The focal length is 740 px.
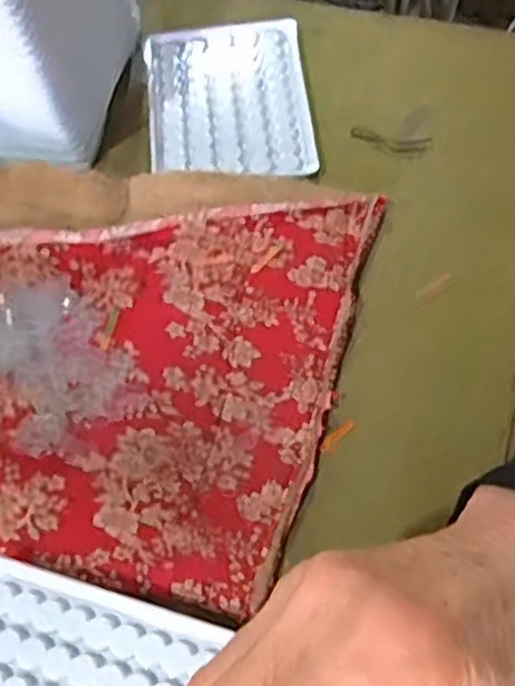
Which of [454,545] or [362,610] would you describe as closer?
[362,610]

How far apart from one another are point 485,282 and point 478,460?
103 mm

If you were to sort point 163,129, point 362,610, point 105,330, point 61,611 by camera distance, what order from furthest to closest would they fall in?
point 163,129 > point 105,330 > point 61,611 > point 362,610

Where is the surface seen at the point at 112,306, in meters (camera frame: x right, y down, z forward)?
(-0.075, -0.017, 0.385)

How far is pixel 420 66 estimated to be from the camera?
480mm

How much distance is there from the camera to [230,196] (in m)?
0.411

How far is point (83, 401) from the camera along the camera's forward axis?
36.2 centimetres

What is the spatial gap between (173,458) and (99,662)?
98 mm

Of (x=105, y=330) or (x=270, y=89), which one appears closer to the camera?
(x=105, y=330)

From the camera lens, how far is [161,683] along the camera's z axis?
27.8 cm

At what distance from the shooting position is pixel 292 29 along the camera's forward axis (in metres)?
0.493

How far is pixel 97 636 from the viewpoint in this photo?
0.290 meters

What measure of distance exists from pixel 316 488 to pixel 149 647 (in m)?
0.104

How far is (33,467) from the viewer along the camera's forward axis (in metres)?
0.344

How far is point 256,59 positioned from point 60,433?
0.276m

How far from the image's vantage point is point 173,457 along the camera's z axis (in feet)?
1.133

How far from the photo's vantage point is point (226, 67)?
485 millimetres

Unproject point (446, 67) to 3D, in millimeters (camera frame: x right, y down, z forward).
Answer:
(117, -167, 478)

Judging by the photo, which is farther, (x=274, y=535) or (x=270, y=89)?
(x=270, y=89)

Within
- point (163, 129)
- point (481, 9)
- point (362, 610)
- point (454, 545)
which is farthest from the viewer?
point (481, 9)

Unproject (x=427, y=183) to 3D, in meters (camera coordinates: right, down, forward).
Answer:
(0.097, -0.089, 0.435)

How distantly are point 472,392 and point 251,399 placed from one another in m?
0.110

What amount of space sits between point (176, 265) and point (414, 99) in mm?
190
